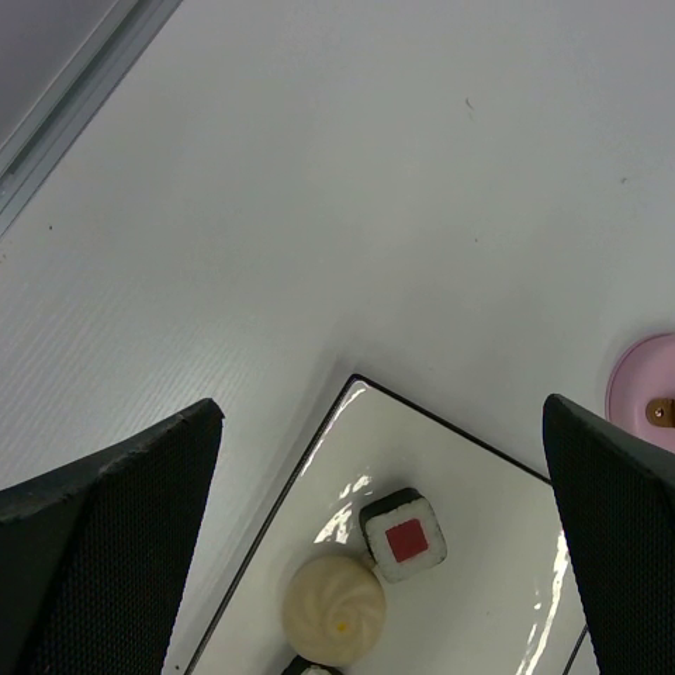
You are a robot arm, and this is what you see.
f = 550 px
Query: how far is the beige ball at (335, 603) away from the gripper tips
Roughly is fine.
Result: My estimate: 20cm.
